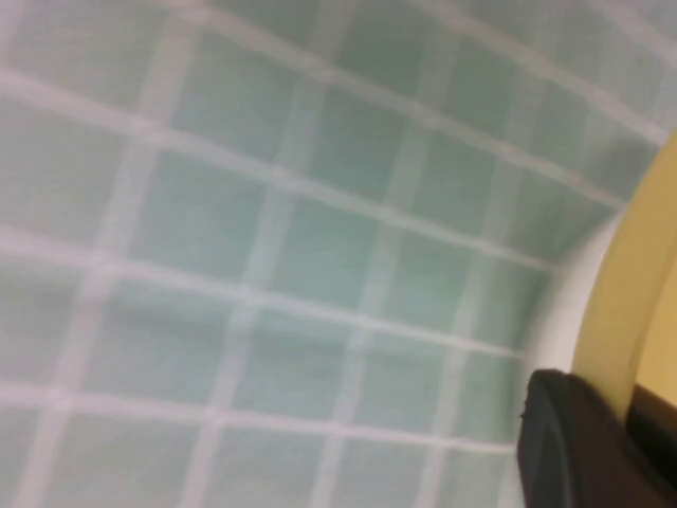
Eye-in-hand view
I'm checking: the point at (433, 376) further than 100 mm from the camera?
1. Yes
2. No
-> 1.
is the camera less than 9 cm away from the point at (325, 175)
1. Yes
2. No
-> 2.
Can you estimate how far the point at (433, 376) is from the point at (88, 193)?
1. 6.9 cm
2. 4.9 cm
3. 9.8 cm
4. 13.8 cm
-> 4.
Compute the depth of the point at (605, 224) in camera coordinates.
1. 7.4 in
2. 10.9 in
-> 2.
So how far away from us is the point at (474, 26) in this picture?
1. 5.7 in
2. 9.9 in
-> 2.
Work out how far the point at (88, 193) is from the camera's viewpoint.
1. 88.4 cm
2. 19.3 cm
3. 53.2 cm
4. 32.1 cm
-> 2.
